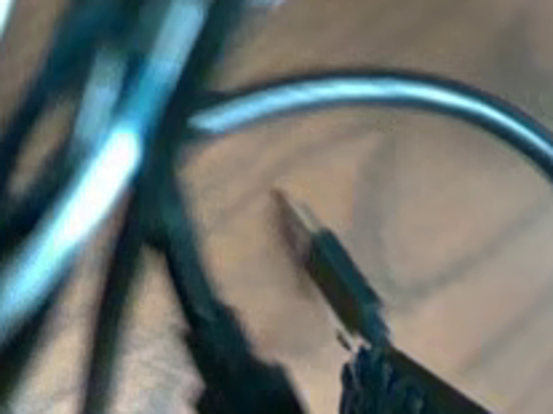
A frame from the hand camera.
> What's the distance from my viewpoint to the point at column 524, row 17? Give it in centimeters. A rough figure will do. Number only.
33
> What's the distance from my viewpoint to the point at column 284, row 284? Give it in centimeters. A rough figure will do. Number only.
27
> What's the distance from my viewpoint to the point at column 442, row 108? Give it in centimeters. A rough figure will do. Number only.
31
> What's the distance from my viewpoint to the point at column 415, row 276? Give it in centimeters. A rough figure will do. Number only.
29
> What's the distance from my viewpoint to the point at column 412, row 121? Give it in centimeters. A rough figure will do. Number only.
30
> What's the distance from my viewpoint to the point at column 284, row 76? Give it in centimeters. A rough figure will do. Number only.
28
